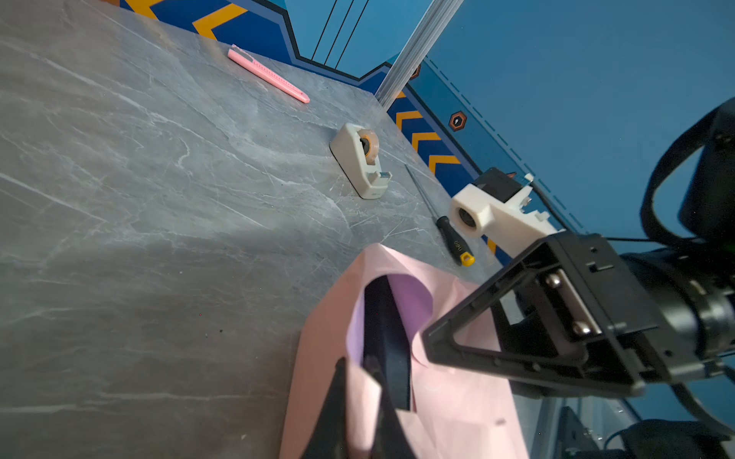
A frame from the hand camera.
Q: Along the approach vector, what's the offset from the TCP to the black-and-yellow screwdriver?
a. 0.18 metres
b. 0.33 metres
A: b. 0.33 metres
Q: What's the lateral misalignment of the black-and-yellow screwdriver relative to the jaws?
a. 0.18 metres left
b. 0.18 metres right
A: b. 0.18 metres right
